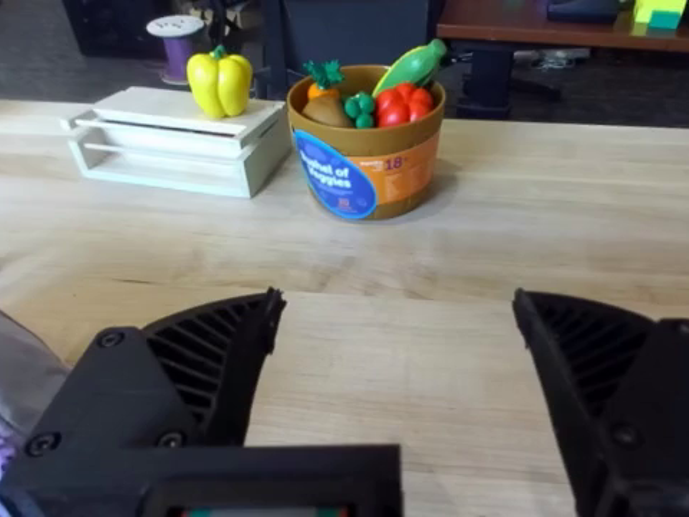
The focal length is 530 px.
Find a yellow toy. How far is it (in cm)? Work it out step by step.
Position in the image: (220, 72)
Edges: (192, 93), (251, 71)
Size in pixels = √((251 − 192)² + (93 − 71)²) = 63 px
Actual size ≈ 5.9 cm
Distance from the camera = focal length × actual size ÷ size in pixels = 530 × 5.9 ÷ 63 = 49.6 cm
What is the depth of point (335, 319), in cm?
38.7
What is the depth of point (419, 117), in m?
0.435
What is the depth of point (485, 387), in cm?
34.2
